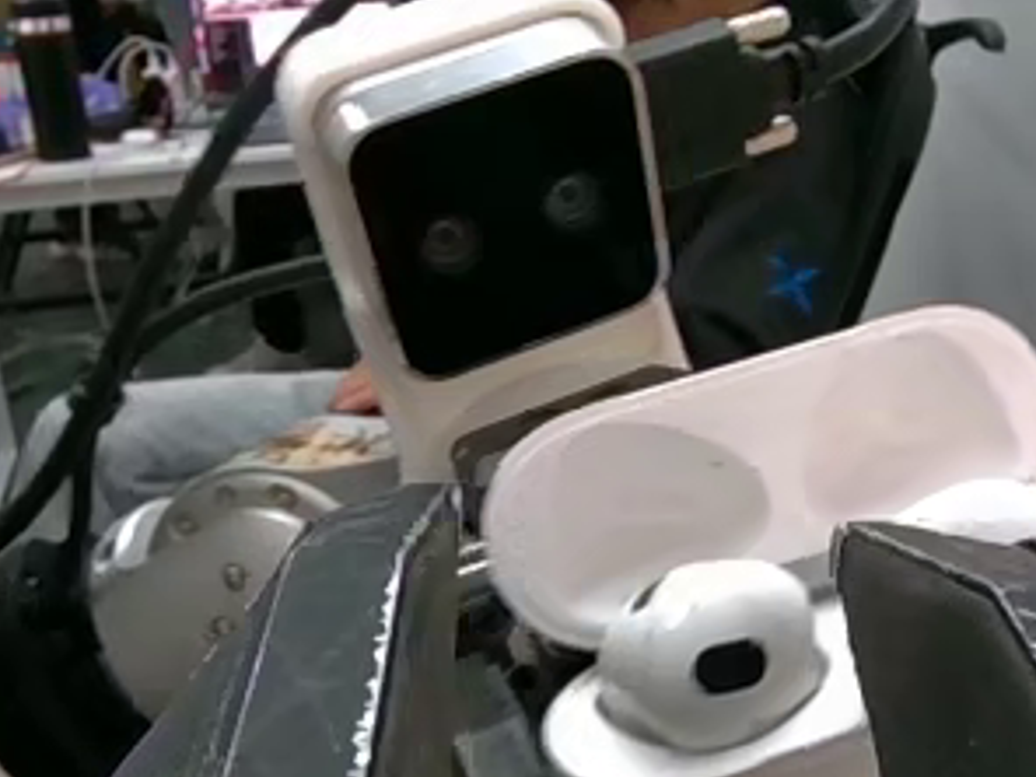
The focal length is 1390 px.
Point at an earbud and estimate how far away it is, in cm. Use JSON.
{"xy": [708, 659], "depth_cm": 13.4}
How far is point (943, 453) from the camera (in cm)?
15.6
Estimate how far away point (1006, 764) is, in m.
0.073
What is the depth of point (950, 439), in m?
0.157
